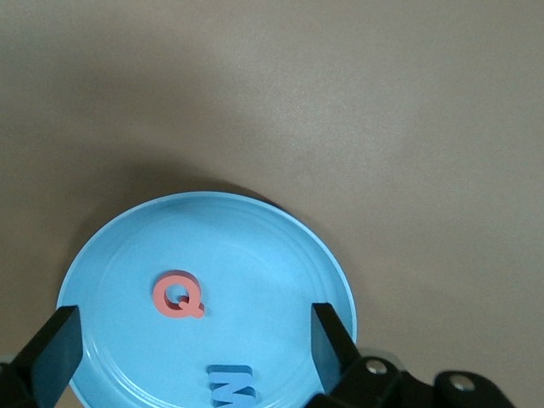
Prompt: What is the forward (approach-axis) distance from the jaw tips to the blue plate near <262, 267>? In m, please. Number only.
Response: 0.101

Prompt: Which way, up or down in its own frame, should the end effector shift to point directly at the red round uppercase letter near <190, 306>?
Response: down

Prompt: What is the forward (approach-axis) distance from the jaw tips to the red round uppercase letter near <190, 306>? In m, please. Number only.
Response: 0.097

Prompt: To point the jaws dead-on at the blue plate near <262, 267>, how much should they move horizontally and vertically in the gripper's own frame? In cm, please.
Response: right: 3.9; down: 2.0

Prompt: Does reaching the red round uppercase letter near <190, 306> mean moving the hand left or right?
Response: left

